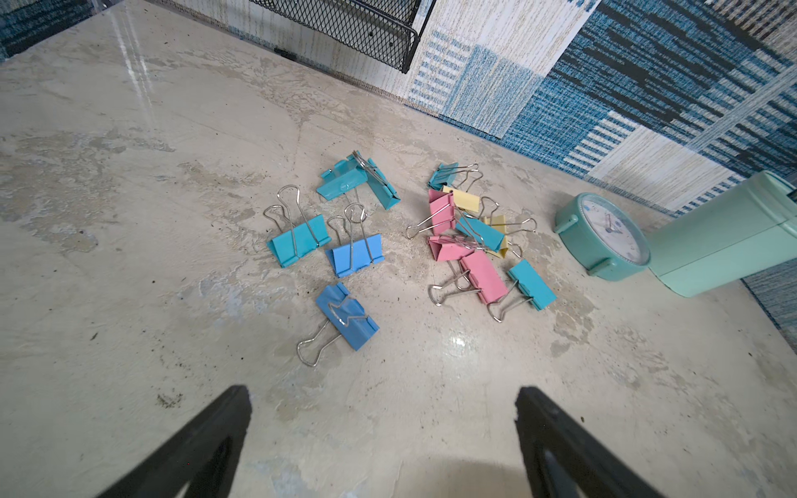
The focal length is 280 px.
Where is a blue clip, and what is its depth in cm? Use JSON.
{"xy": [471, 227], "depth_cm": 30.1}
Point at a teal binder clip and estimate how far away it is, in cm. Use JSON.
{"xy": [297, 242], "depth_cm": 23.8}
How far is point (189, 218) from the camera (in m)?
0.230
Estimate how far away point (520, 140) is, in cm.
52.3
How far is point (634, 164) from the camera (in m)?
0.545
